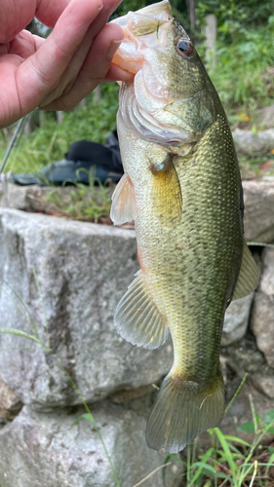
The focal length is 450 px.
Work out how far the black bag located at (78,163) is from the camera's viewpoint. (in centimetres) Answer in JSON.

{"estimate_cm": 143.4}

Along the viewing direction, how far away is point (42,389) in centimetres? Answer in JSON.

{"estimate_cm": 90.2}

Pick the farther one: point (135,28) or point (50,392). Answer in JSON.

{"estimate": "point (50,392)"}

